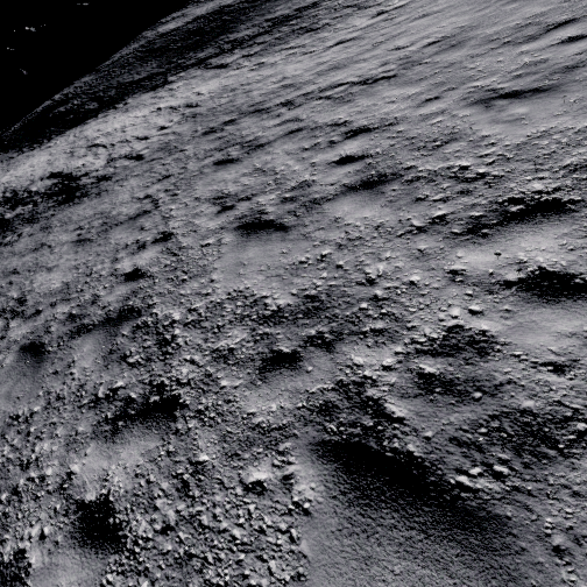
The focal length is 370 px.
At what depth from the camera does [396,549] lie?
6.95 feet

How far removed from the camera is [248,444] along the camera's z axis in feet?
9.78

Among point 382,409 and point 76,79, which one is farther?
point 76,79

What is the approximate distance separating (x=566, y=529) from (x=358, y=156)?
5501mm

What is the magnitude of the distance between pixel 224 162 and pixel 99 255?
366cm

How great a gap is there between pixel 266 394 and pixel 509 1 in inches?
461

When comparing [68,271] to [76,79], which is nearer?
[68,271]

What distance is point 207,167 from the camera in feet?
30.7

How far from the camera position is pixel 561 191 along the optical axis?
3.71 m

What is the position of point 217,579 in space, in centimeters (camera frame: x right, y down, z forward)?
(-49, 183, 235)

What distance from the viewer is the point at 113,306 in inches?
225

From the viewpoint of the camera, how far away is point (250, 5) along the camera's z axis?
35.7 m

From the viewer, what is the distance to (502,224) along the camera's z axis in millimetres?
3685

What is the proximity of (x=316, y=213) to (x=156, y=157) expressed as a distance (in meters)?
9.86

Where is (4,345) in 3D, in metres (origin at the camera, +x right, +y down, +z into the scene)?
(-5.16, 0.92, 6.39)

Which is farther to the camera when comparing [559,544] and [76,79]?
[76,79]

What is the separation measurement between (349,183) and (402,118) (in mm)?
2093

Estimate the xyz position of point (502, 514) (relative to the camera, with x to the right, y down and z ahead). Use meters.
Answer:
(1.13, 1.20, 2.06)

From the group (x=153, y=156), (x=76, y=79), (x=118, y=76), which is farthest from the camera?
(x=76, y=79)

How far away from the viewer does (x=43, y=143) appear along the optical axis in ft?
93.5

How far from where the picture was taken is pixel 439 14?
1175 centimetres

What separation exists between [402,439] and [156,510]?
1.98 meters

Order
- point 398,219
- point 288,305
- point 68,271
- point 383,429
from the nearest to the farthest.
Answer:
1. point 383,429
2. point 288,305
3. point 398,219
4. point 68,271
